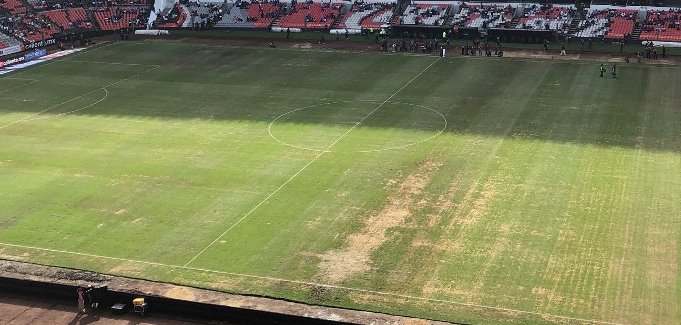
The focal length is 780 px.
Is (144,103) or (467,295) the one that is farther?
(144,103)

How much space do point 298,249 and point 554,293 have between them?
12.9 meters

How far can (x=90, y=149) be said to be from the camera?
56781 millimetres

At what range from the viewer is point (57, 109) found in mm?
68188

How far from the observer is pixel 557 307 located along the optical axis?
3391 cm

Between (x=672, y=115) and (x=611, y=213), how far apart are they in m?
22.1

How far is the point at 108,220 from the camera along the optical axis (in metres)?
44.4

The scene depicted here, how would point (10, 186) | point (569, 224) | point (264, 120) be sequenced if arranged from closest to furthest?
point (569, 224) < point (10, 186) < point (264, 120)

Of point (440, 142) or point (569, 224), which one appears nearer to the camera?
point (569, 224)

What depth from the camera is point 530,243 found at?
4009 cm

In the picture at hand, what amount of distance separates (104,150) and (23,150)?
6036 mm

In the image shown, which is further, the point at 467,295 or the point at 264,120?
the point at 264,120

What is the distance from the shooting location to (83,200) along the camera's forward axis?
155ft

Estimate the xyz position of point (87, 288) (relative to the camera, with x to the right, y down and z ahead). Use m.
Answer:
(-11.51, 5.72, 35.62)

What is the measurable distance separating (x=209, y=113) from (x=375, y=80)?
57.9 ft

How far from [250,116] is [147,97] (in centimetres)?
1286

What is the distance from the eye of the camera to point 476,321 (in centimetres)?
3319

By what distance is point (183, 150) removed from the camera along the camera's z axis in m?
56.2

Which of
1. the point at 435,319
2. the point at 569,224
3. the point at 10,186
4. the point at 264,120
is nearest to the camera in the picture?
the point at 435,319

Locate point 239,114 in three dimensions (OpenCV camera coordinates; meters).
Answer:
(-8.42, -3.97, 64.94)

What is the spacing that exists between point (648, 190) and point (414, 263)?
1699 cm

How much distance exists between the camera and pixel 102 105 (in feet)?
227

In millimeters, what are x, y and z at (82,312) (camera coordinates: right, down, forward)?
(-11547, 6716, 35094)
